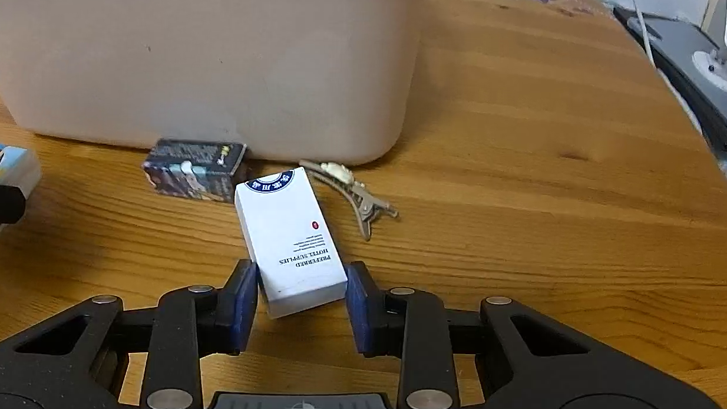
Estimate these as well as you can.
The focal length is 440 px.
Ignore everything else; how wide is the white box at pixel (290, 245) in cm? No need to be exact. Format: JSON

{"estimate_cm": 3}

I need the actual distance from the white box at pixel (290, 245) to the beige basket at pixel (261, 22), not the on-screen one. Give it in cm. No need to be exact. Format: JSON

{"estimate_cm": 9}

